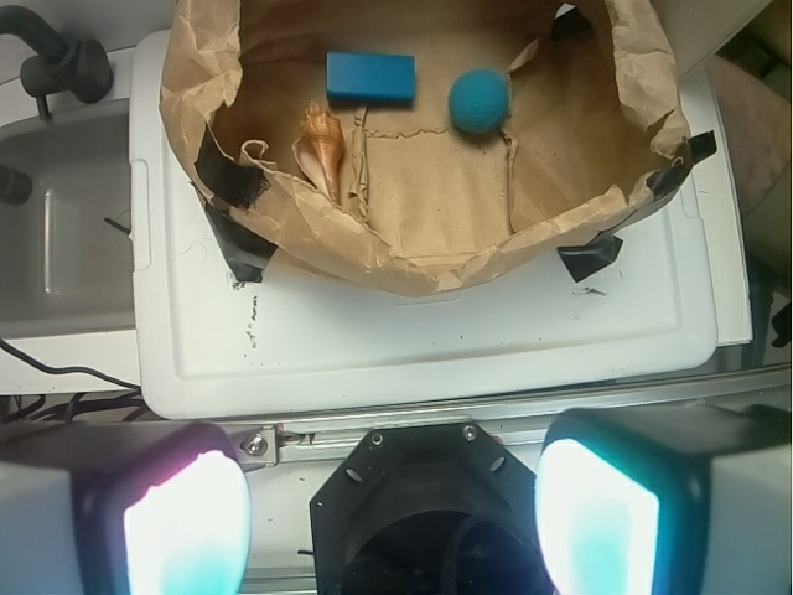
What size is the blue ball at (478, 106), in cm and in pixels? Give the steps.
True span ≈ 4.1 cm
Opposite edges: (478, 70), (478, 133)
Span in pixels = 133 − 70 = 63 px
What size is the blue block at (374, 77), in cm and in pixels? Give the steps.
True span ≈ 6.1 cm
Opposite edges: (327, 77), (415, 77)
Span in pixels = 415 − 327 = 88 px
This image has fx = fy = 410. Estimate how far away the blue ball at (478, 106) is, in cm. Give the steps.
Depth = focal length × true span / span in pixels = 410 × 4.1 / 63 = 26.7 cm
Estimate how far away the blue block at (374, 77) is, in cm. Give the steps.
Depth = focal length × true span / span in pixels = 410 × 6.1 / 88 = 28.4 cm
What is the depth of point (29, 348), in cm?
30.8
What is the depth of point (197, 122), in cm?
17.1
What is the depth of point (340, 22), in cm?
28.6
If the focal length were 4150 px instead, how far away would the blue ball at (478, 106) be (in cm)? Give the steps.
Depth = focal length × true span / span in pixels = 4150 × 4.1 / 63 = 270.1 cm
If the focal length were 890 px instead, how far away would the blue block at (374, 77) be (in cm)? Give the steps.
Depth = focal length × true span / span in pixels = 890 × 6.1 / 88 = 61.7 cm
